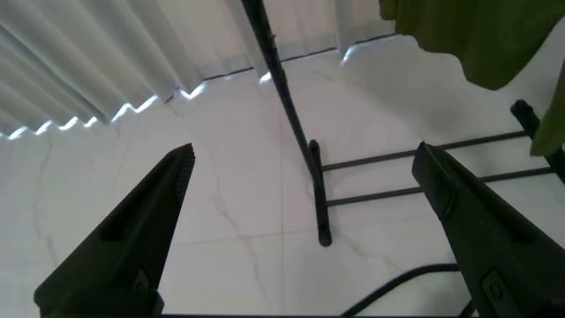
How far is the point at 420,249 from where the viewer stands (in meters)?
0.82

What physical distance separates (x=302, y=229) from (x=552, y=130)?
0.67 meters

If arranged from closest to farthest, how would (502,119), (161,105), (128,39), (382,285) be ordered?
1. (382,285)
2. (502,119)
3. (128,39)
4. (161,105)

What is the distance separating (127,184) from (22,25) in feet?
2.59

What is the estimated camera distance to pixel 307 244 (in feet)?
3.00

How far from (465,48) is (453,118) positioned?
51.9 cm

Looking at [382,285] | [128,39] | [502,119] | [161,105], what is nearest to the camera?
[382,285]

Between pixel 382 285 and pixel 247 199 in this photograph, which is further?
pixel 247 199

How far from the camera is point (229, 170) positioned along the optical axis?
1170 mm

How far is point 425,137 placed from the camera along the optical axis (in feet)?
3.32

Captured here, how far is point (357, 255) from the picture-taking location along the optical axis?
855 millimetres

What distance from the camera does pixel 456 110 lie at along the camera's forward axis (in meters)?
1.05

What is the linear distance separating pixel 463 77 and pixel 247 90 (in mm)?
934

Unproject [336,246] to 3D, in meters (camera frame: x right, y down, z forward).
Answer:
(0.174, 0.264, 0.887)

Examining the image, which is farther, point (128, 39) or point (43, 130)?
point (43, 130)

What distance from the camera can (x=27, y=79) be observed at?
4.674 feet

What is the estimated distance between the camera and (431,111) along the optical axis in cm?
107.3

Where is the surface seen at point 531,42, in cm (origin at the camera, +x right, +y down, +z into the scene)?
(41.7, -19.6, 47.4)

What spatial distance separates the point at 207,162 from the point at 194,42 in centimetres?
60.6

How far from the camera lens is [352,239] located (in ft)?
2.90

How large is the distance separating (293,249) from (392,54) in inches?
38.40

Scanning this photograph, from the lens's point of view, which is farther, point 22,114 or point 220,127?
point 22,114

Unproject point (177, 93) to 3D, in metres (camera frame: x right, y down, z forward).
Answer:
(-0.558, -0.366, 1.560)
